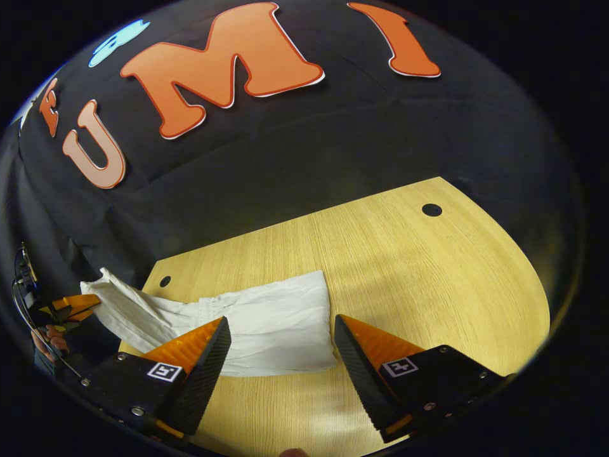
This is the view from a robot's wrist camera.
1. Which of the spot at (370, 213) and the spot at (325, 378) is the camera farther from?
spot at (370, 213)
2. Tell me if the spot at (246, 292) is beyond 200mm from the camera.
yes
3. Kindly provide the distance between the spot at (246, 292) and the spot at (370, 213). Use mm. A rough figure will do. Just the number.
376
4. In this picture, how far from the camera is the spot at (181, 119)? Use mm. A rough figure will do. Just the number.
302
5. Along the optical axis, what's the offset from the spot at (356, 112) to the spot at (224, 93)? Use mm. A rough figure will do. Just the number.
-65
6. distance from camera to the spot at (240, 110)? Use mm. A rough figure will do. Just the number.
319
